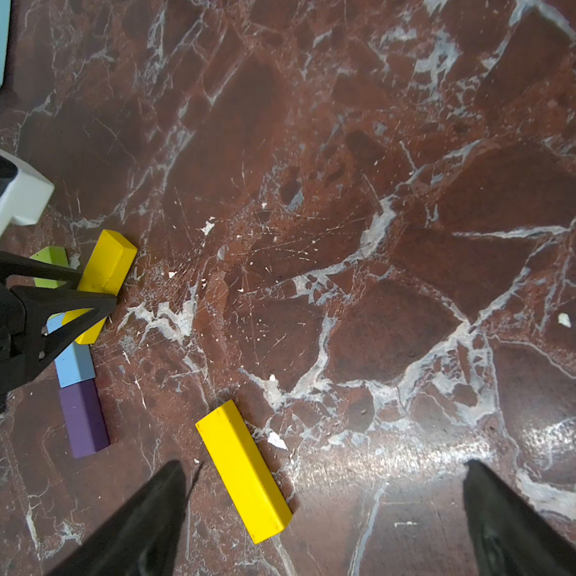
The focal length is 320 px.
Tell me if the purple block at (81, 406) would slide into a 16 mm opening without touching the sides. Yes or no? no
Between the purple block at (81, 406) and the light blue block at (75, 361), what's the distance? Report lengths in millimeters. The vector from the purple block at (81, 406) to the light blue block at (75, 361) has a length of 38 mm.
